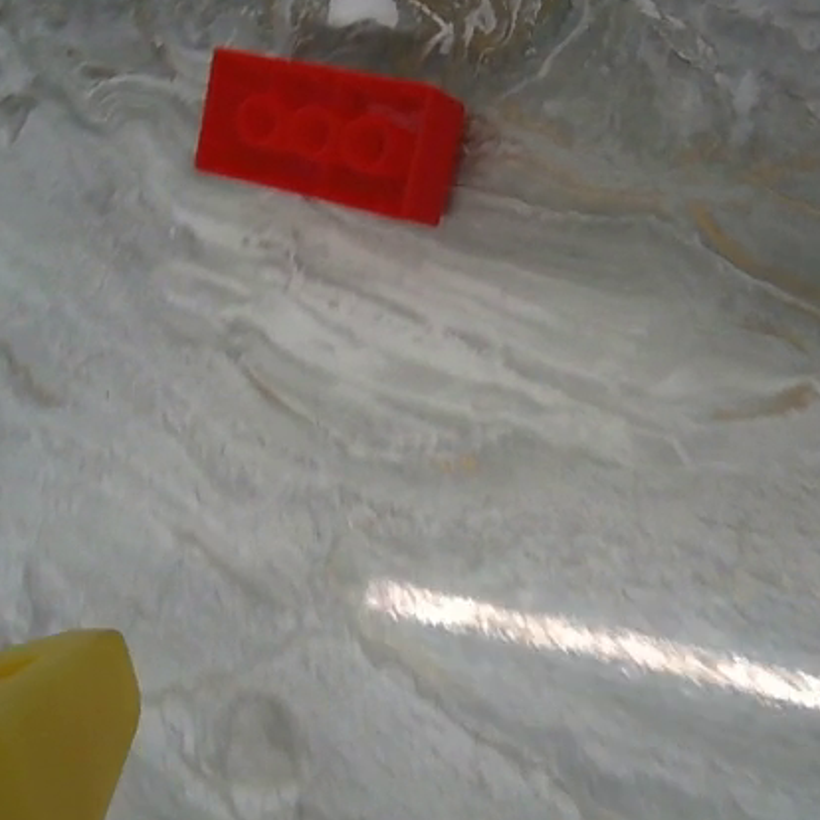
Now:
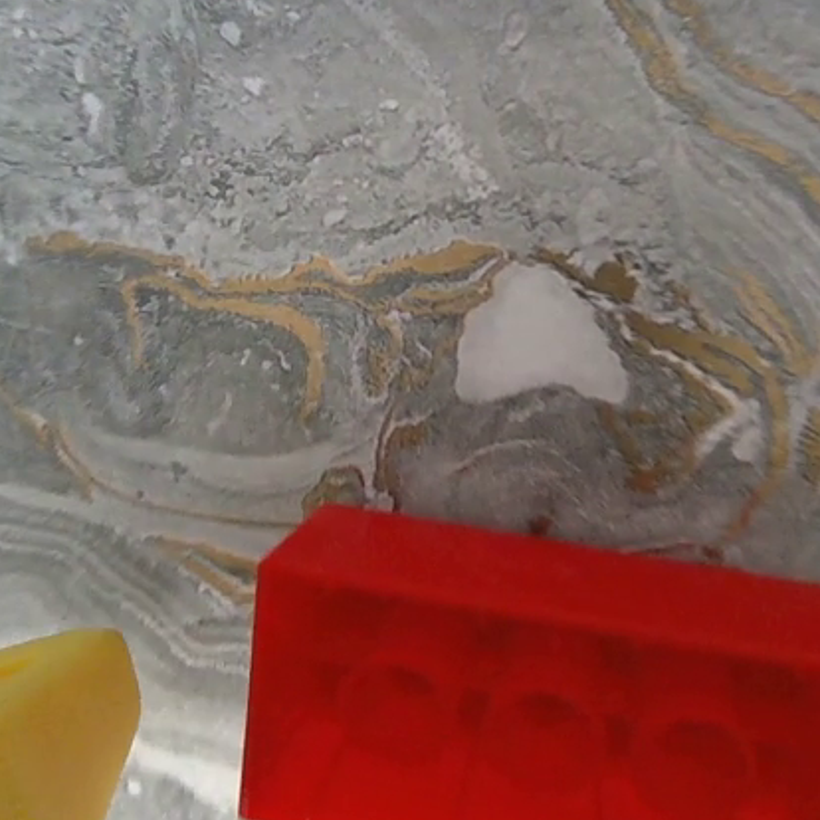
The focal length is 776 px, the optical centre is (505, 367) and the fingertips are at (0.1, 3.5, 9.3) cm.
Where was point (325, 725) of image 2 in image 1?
[232, 129]
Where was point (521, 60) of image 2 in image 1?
out of view
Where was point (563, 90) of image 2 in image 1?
out of view
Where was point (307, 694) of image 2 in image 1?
[226, 110]
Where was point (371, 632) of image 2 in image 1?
[253, 84]
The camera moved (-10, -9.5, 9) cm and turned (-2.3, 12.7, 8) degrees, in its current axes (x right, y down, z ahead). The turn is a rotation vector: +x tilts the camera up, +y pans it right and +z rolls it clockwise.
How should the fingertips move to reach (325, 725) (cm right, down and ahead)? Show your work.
In image 1: (232, 129)
Lens distortion: small
Corrected for the turn = (232, 129) rotated by (2.3, -12.7, -8) degrees = (-25, 123)
Disparity in y = 123 − 725 = -602 px
Pixels from centre = 123 − 367 = -244 px
Depth = (focal length × move down − pixels from centre × move ahead) / disparity = (776 × (-9.5) − (-244) × 9) / (-602) = (-7372 − (-2196)) / (-602) = -5176 / (-602) = 8.6 cm
Right of the camera = (x − centre x) × depth / focal length = (325 − 505) × 8.6 / 776 = -2.0 cm
Down from the camera = (y − centre y) × depth / focal length = (725 − 367) × 8.6 / 776 = 4.0 cm
Offset = (right, down, depth) − fingertips = (-2.0, 4.0, 8.6) − (0.1, 3.5, 9.3) = (-2.1, 0.5, -0.7) cm
Between the fingers? maybe
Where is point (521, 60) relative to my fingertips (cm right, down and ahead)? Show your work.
In image 1: out of view, so can't triangulate
Depth by eye ≈ 9.2 cm
Right of the camera = (x − centre x) × depth / focal length = (521 − 505) × 9.2 / 776 = 0.2 cm
Down from the camera = (y − centre y) × depth / focal length = (60 − 367) × 9.2 / 776 = -3.6 cm
Offset = (right, down, depth) − fingertips = (0.2, -3.6, 9.2) − (0.1, 3.5, 9.3) = (0.1, -7.1, -0.1) cm
Between the fingers? no
